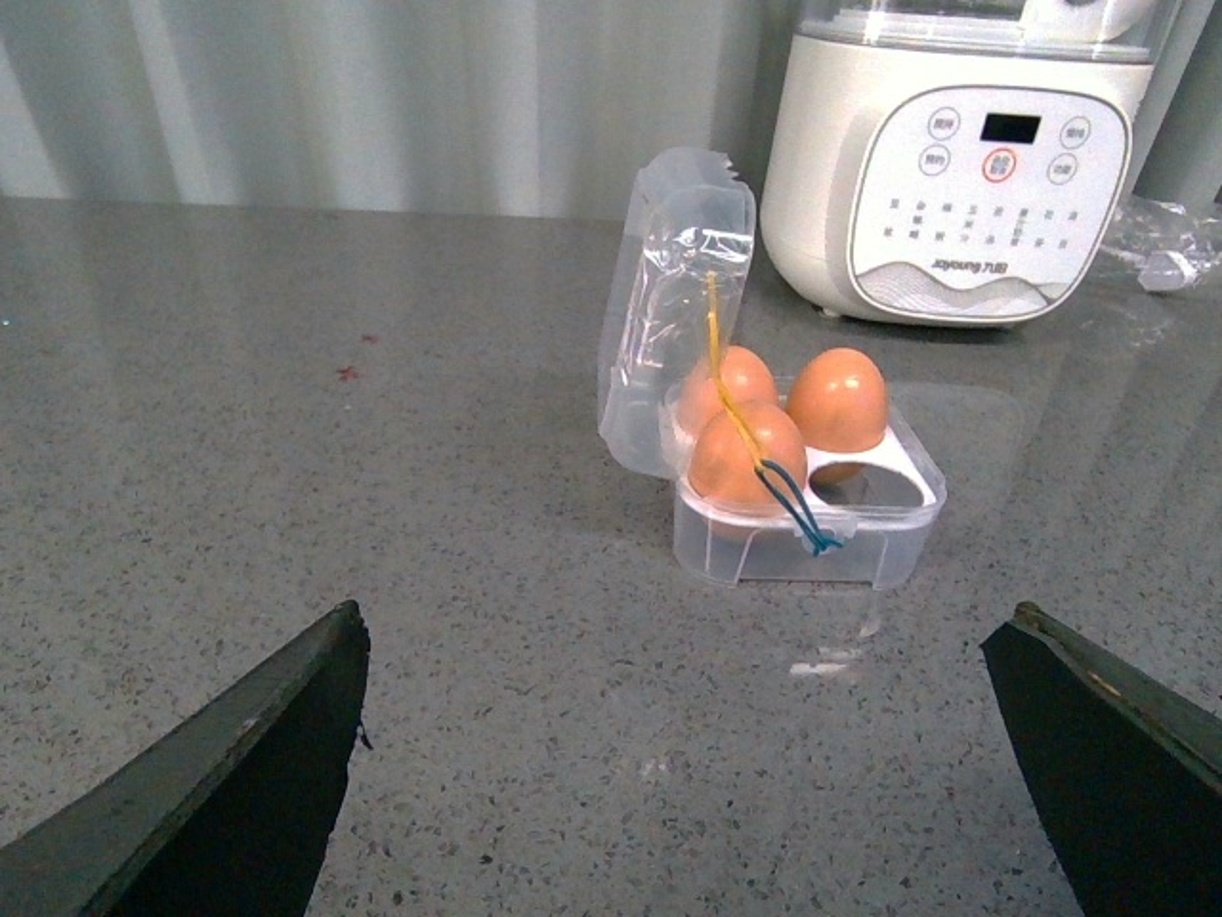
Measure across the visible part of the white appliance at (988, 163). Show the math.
True span: about 20.9 cm
Endpoints: (770, 163), (1127, 163)
Apparent span = 1127 - 770 = 357 px
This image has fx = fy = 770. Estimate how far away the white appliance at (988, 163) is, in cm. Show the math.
Depth = focal length * true span / apparent span = 770 * 20.9 / 357 = 45.1 cm
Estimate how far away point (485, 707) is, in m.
0.230
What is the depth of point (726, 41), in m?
0.628
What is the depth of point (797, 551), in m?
0.272
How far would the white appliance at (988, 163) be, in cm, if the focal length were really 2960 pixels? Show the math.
Depth = focal length * true span / apparent span = 2960 * 20.9 / 357 = 173.3 cm
